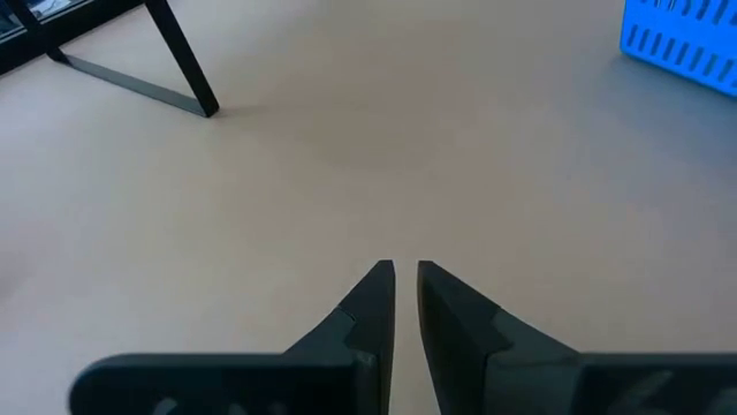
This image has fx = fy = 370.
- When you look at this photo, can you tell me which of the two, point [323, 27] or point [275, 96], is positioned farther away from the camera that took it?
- Point [323, 27]
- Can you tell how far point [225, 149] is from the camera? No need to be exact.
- About 0.23 m
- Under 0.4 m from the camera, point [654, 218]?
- Yes
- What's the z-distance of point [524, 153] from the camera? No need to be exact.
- About 0.21 m
